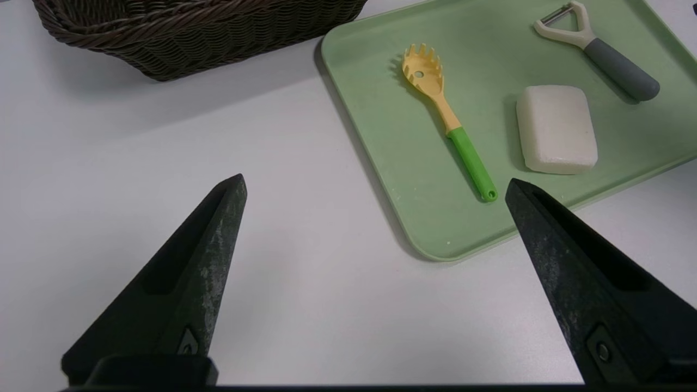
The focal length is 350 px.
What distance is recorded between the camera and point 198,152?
12.88 inches

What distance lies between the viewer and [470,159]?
322mm

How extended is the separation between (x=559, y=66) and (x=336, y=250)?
1.029 feet

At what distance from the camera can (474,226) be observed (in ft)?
1.031

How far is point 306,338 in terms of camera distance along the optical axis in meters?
0.279

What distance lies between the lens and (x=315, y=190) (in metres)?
0.320

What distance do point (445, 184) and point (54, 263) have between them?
343 mm

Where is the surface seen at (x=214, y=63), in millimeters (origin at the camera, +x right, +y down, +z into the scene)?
(-133, -135, 349)

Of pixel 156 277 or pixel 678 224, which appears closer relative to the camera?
pixel 156 277

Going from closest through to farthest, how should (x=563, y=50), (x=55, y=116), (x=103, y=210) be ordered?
(x=103, y=210) < (x=55, y=116) < (x=563, y=50)

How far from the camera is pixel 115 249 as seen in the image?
0.295 meters

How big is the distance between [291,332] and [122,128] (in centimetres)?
24.9

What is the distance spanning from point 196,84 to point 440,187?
26.1 cm

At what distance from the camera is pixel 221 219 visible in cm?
10.0

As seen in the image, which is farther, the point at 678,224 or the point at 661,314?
the point at 678,224

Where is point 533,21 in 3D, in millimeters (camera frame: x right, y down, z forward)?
(212, -202, 397)

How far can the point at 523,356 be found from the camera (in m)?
0.282

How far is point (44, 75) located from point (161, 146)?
150 mm

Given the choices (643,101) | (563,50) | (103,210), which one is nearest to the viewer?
(103,210)

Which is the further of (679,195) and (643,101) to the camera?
(643,101)

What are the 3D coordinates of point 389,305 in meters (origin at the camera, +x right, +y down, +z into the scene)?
(0.034, 0.089, 0.291)

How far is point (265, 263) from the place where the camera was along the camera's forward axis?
0.297 metres

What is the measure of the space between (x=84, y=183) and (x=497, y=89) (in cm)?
40.9
